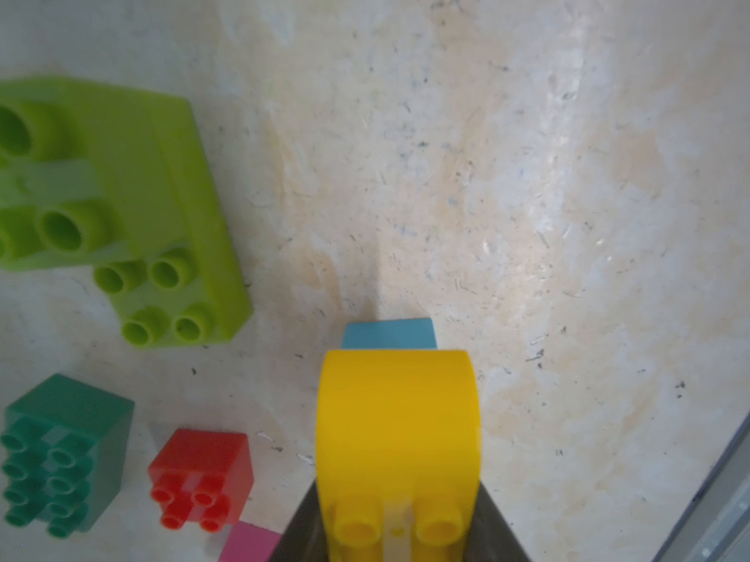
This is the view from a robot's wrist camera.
Which side of the yellow lego brick near (397, 446), right or left as the camera sees it, would you poke so that it slides farther from the pink square near (247, 533)? Format: JSON
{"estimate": "left"}
Is a leftward sweep from the image centre the one that risks meeting the red square near (200, 471)? Format: JSON
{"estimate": "yes"}
At a constant speed, which of the yellow lego brick near (397, 446) or the red square near (200, 471) would the camera reach sooner if heading straight for it? Format: JSON
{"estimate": "the yellow lego brick"}
Treating the image as a 2D array with row 0 at the bottom, is the yellow lego brick near (397, 446) in a higher-numbered row than the pink square near (247, 533)? Format: JSON
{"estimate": "yes"}
Should a gripper that must stay clear of the yellow lego brick near (397, 446) avoid moving right from the pink square near (247, 533), as seen by the camera? Format: JSON
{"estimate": "yes"}
